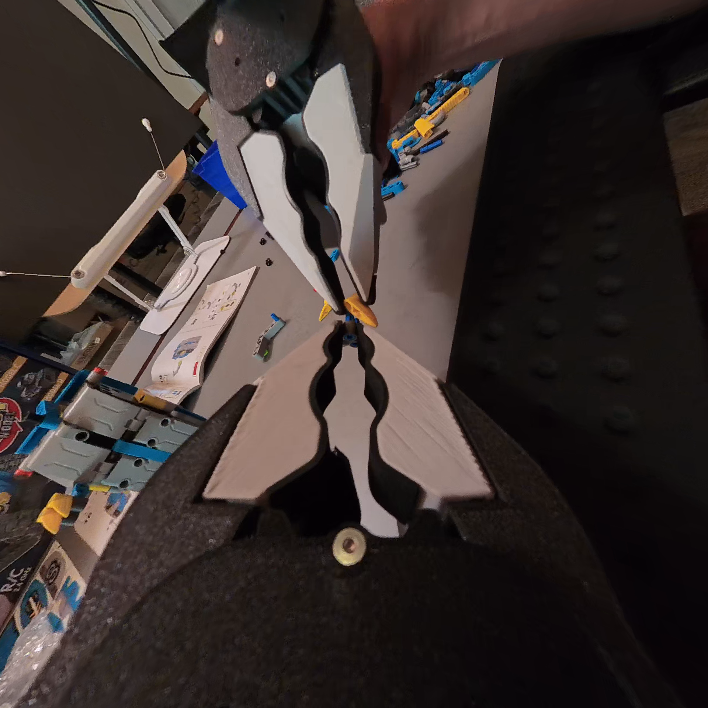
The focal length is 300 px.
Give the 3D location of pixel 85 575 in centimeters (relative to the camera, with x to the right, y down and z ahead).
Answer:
(-26.2, 21.6, 29.0)

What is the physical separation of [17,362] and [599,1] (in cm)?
60.3

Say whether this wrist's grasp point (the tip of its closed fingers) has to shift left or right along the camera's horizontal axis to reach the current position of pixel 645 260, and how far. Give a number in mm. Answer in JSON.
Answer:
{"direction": "right", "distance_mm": 132}

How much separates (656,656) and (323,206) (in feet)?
0.749

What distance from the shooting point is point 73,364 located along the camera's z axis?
10.201 feet

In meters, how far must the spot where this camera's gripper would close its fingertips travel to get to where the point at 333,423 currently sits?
0.090

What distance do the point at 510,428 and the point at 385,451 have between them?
0.086 meters

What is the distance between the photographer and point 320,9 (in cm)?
12.5

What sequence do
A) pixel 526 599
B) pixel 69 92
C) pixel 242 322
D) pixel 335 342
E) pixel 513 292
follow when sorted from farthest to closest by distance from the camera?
pixel 69 92, pixel 242 322, pixel 513 292, pixel 335 342, pixel 526 599

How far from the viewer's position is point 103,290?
5.369 feet

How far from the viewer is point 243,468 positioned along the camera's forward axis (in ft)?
0.226

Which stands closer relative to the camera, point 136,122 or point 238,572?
point 238,572

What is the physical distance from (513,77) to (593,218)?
8.28 inches

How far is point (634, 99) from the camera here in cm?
18.1

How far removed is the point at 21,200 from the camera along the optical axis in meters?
0.384

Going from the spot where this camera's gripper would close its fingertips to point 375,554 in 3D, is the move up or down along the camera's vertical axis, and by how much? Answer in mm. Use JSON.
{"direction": "down", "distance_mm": 49}

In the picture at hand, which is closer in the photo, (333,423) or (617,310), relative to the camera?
(617,310)

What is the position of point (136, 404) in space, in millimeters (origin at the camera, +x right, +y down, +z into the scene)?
(-159, 37, 218)

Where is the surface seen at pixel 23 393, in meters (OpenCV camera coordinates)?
(-0.387, 0.046, 0.347)

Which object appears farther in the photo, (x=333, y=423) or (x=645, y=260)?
(x=333, y=423)

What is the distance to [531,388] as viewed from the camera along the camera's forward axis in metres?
0.135

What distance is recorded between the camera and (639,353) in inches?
4.69

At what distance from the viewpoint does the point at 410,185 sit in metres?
0.312

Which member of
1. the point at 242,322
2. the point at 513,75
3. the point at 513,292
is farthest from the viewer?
the point at 242,322

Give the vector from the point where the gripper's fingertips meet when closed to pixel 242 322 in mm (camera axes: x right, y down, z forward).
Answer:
(-140, -26, 220)

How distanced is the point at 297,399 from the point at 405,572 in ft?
0.171

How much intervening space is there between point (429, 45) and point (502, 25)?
0.047m
